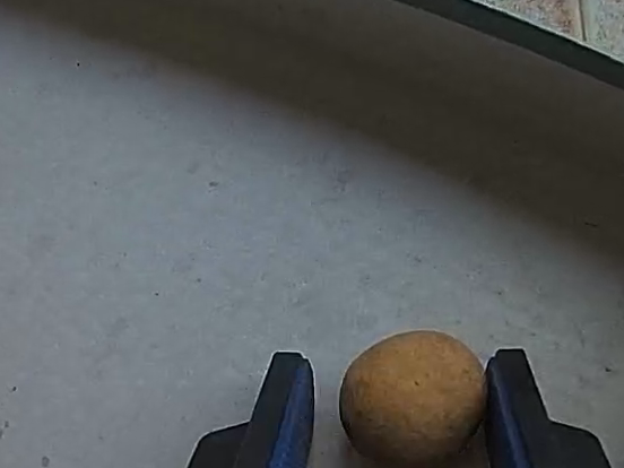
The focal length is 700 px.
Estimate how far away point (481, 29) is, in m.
0.117
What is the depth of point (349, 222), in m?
0.141
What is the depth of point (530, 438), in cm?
9.0
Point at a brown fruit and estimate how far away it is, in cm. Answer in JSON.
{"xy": [414, 395], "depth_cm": 10.9}
